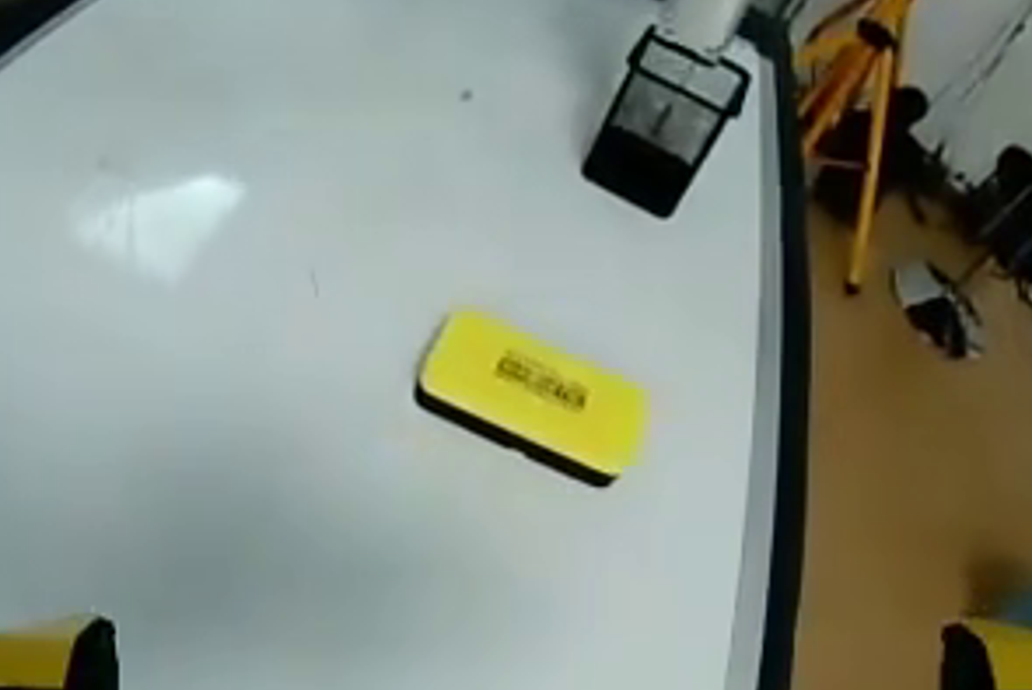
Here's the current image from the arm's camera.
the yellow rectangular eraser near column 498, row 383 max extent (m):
0.108
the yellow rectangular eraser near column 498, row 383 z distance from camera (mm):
350
